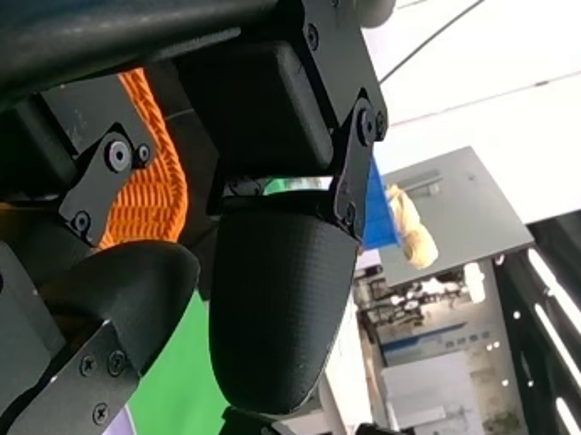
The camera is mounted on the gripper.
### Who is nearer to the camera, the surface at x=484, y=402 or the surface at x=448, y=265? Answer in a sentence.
The closer one is the surface at x=448, y=265.

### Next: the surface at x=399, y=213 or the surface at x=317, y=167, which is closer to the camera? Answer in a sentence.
The nearer one is the surface at x=317, y=167.

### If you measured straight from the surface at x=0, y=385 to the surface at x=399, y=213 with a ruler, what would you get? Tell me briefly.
~1.26 meters

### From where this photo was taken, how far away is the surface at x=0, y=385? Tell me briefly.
Roughly 0.07 meters from the viewpoint.

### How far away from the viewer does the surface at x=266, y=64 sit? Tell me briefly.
0.09 meters.

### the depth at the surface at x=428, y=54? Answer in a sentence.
I'd estimate 2.02 meters.

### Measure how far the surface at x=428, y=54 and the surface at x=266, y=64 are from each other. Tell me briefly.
2.03 meters

